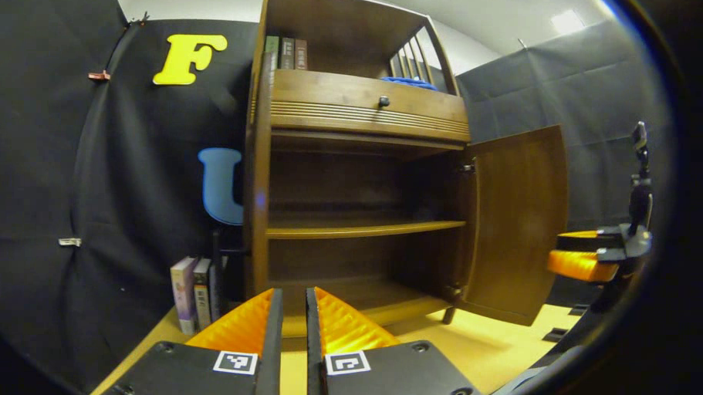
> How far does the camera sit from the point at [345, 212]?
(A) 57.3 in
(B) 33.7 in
(B)
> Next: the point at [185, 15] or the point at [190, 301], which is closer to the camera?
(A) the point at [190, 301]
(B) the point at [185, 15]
(A)
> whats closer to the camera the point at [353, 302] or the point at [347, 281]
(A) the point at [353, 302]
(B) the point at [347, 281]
(A)
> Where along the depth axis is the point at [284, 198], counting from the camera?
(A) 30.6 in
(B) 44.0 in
(A)
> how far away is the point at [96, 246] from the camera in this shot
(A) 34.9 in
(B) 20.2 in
(B)
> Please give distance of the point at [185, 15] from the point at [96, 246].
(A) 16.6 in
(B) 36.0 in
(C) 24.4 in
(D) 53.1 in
(D)
